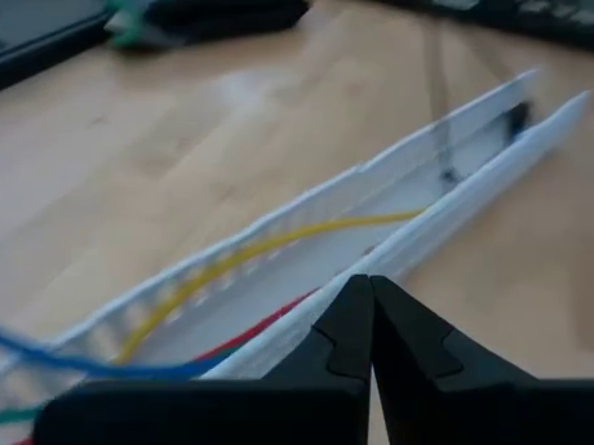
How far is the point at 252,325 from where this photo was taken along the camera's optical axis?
0.670ft

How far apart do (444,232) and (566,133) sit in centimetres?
20.2

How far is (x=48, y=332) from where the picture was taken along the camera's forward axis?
199 millimetres

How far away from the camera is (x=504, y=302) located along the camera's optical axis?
22.0cm

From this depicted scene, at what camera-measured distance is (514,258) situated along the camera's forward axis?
24.4 centimetres

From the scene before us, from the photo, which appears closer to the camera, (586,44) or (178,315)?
(178,315)

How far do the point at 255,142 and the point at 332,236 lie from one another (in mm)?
108

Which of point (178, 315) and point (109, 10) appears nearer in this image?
point (178, 315)

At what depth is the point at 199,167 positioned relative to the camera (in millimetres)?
292

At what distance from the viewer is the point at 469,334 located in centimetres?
20.6

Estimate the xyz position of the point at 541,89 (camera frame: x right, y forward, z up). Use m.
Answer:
(0.257, 0.415, 0.140)

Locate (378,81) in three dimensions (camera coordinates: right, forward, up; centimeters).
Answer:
(8.1, 40.2, 13.7)

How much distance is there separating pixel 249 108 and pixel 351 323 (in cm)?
30.0

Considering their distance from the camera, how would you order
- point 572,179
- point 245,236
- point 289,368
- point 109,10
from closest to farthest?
point 289,368
point 245,236
point 572,179
point 109,10

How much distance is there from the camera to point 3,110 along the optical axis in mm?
328

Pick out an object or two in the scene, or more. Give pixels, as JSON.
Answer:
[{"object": "cables", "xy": [242, 257]}]

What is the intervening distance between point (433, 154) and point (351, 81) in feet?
0.43

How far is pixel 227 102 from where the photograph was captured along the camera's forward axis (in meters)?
0.35
